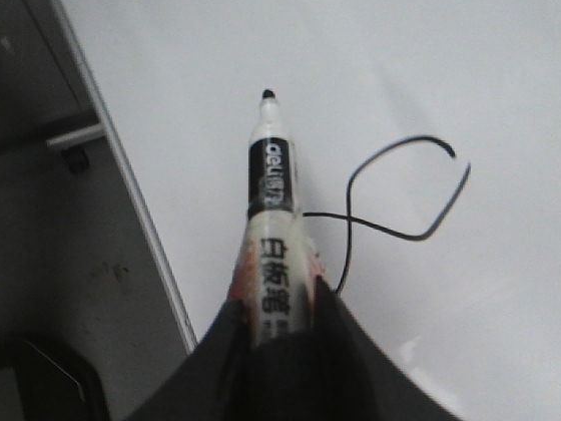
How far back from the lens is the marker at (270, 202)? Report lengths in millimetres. It's roughly 133 mm from the lens.
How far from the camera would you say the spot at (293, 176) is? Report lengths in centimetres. Looks like 14.3 cm.
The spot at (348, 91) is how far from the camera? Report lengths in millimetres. 267 mm or so.
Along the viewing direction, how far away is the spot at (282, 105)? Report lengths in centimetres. 30.4 cm from the camera.
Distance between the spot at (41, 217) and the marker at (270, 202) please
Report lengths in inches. Estimated: 45.1 in.
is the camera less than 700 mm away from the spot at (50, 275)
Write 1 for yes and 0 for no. 0
